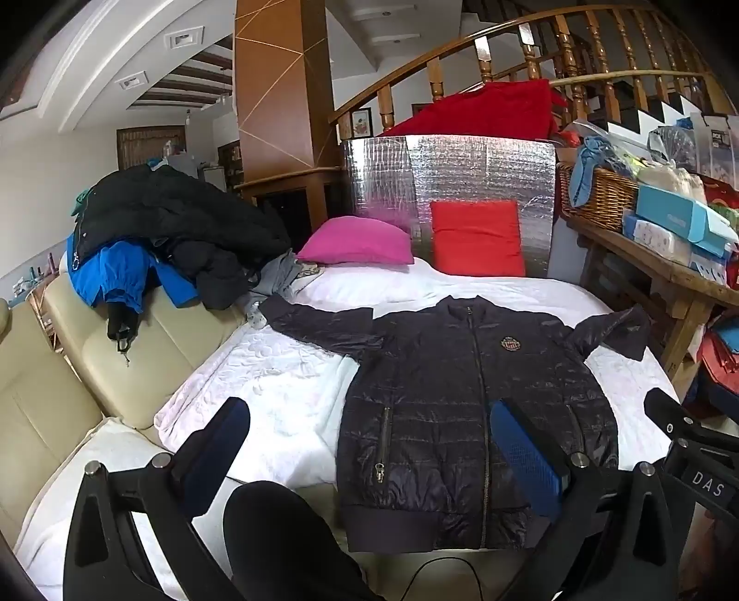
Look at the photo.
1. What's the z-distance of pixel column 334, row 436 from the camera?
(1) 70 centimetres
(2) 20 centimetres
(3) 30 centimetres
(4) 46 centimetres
4
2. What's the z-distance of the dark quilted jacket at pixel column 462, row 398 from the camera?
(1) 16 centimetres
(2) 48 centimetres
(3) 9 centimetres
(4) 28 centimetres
2
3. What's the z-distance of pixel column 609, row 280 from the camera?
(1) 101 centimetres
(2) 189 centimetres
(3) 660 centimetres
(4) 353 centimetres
1
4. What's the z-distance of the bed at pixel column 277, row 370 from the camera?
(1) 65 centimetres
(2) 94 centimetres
1
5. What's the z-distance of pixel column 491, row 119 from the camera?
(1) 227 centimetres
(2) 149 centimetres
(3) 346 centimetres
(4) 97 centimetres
4
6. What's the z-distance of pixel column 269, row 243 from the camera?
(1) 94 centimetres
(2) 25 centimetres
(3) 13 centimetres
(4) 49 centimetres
1
